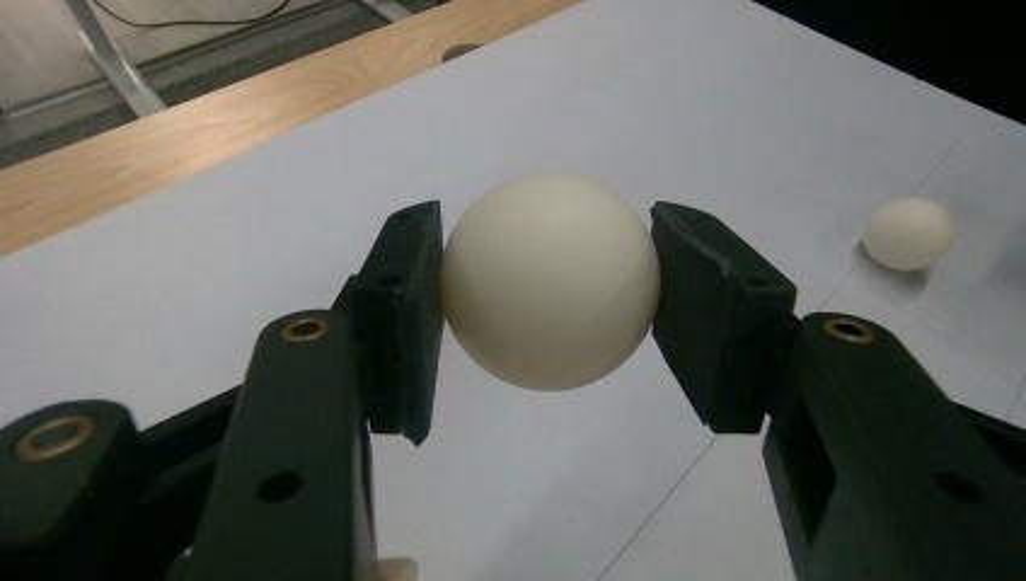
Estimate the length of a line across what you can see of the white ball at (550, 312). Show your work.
Physical size ~ 4.3 cm
Endpoints: (550, 175), (550, 388)
Apparent size = 388 - 175 = 213 px
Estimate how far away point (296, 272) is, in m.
0.267
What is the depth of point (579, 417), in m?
0.233
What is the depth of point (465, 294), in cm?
10.1
